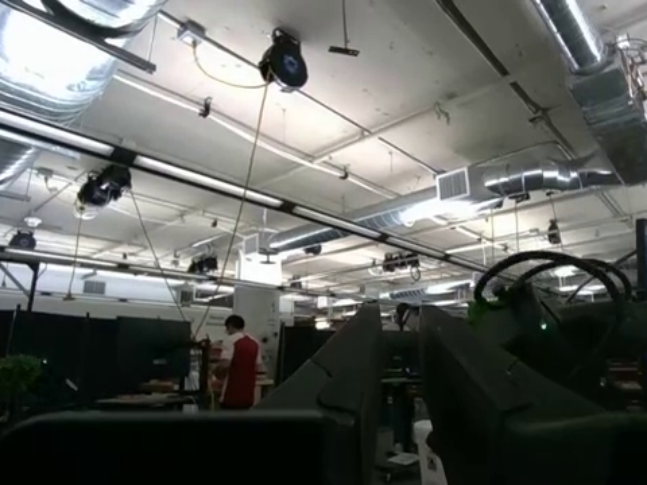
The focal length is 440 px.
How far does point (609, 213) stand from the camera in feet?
14.535

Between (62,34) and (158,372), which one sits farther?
(158,372)

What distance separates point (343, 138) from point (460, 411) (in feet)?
11.529

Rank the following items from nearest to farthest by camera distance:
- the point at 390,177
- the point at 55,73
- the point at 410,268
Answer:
the point at 55,73 → the point at 390,177 → the point at 410,268

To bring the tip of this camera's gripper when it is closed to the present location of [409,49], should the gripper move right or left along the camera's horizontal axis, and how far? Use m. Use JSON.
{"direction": "right", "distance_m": 0.499}

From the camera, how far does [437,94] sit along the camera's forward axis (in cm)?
295.7

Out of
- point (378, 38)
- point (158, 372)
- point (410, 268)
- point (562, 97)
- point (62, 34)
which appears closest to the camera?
point (62, 34)

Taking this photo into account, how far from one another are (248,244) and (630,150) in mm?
4111

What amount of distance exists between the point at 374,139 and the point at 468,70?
3.098ft

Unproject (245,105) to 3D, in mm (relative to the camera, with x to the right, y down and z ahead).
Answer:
(-539, -965, 3141)

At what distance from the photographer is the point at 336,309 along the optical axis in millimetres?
5611

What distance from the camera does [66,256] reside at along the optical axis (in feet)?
16.114

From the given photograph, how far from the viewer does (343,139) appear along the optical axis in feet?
11.475

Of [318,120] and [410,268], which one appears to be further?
[410,268]

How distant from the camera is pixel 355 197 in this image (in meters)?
4.396

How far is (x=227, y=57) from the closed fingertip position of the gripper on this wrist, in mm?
2918

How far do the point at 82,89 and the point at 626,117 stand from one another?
3.026m

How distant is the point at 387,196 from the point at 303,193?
2.726ft

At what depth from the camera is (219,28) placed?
252.5 centimetres

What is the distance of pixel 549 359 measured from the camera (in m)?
0.350

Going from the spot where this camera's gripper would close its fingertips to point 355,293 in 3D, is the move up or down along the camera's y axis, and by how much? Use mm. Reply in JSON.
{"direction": "down", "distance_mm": 626}

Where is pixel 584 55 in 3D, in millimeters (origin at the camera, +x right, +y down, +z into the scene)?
(1312, -941, 2082)

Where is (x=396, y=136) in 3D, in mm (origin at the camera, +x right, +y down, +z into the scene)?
(587, -839, 3434)

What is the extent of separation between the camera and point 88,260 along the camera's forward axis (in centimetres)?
501.5

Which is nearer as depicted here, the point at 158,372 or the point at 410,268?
the point at 158,372

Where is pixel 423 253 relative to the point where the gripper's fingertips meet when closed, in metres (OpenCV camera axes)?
(1.184, 0.116, 5.025)

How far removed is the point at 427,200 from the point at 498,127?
0.845 m
